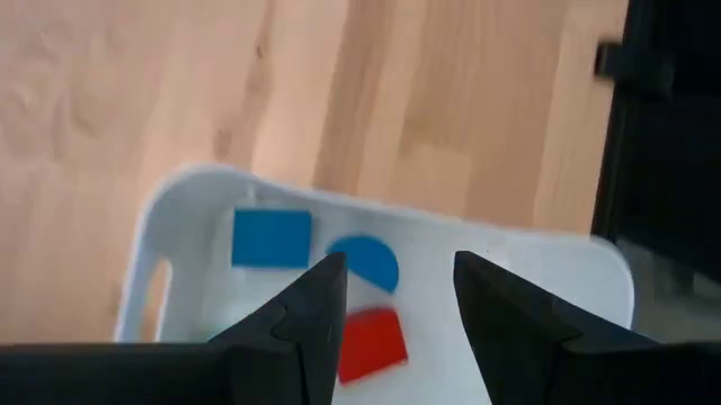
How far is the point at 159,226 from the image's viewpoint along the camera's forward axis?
134mm

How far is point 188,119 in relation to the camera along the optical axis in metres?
0.203

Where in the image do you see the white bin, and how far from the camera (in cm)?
[203, 192], 15.3 cm

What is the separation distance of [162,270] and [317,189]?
96mm

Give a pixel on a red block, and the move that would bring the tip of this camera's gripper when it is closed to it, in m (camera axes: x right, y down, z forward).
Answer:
[372, 344], offset (-0.005, 0.057, 0.091)

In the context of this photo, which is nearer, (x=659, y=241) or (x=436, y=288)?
(x=436, y=288)

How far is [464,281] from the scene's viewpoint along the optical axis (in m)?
0.092

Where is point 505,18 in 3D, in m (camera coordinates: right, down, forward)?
(0.091, -0.120, 0.232)

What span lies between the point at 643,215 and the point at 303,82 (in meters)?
0.240

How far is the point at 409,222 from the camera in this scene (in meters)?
0.221

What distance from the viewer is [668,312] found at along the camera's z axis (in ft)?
0.824

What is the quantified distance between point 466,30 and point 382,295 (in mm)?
172

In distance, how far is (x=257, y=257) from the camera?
0.188 m

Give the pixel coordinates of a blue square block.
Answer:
[272, 239]

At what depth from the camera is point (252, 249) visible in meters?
0.187

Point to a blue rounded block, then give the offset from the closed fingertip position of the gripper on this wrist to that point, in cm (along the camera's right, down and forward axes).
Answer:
[370,259], offset (-0.6, 1.2, 10.8)

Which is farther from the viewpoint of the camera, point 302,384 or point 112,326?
point 112,326

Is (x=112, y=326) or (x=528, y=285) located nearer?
(x=528, y=285)

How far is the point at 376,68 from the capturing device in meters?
0.219

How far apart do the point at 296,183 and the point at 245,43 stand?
0.085m

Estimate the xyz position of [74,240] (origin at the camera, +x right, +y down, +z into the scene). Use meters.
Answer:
(-0.155, 0.018, 0.194)
